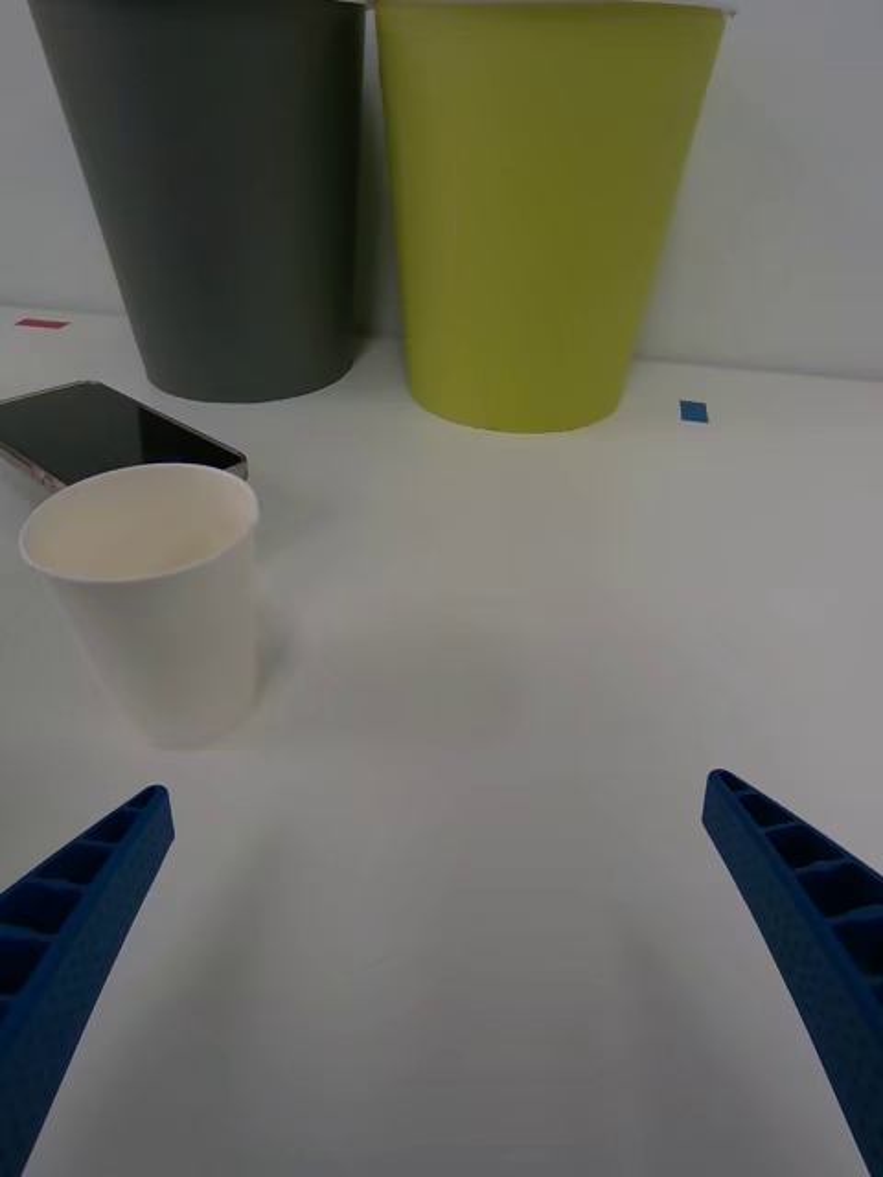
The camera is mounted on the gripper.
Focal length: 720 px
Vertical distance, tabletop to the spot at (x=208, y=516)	66 millimeters
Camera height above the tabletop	206 millimeters
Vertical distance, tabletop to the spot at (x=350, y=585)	0 millimeters
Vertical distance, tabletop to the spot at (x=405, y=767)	0 millimeters
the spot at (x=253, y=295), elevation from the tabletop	75 millimeters
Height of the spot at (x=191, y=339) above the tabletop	45 millimeters
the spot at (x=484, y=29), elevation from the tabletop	214 millimeters
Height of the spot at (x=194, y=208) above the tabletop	126 millimeters
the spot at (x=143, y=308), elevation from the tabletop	61 millimeters
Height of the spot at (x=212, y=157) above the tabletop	153 millimeters
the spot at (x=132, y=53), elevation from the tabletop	199 millimeters
